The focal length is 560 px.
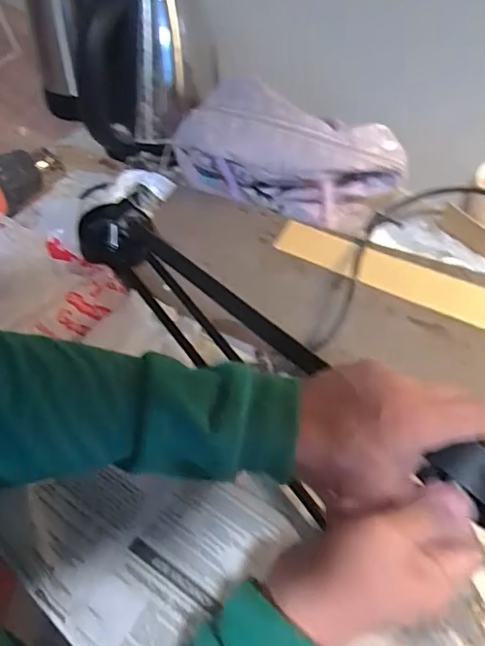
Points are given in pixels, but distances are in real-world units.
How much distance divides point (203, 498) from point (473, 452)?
22.2cm

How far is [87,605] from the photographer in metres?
0.393

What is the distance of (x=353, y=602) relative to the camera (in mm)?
278

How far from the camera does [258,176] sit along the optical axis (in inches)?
22.31

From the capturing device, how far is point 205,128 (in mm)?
566

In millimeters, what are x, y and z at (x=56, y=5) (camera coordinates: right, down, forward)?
(-224, -384, 634)

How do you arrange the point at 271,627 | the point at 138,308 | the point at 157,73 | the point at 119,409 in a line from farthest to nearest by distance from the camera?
the point at 157,73, the point at 138,308, the point at 119,409, the point at 271,627

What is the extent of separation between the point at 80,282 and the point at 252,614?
33.1 centimetres

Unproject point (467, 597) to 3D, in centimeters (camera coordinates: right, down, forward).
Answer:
(16.1, 19.7, 42.8)

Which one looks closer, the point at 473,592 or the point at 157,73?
the point at 473,592

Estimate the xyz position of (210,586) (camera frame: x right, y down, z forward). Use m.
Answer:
(-0.023, 0.188, 0.409)

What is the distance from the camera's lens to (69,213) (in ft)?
1.942

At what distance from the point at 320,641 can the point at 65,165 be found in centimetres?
60.8

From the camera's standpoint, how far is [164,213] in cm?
62.0

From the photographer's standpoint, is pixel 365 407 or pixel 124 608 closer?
pixel 365 407

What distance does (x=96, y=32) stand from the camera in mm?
551

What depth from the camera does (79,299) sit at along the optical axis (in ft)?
1.591

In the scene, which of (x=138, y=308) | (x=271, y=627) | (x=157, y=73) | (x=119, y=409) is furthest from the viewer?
(x=157, y=73)

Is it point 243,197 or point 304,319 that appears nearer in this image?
point 304,319

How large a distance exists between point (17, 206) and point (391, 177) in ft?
1.373

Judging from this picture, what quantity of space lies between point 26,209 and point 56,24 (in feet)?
0.780

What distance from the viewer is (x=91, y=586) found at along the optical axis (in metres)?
0.401

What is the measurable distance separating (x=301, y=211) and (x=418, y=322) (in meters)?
0.179
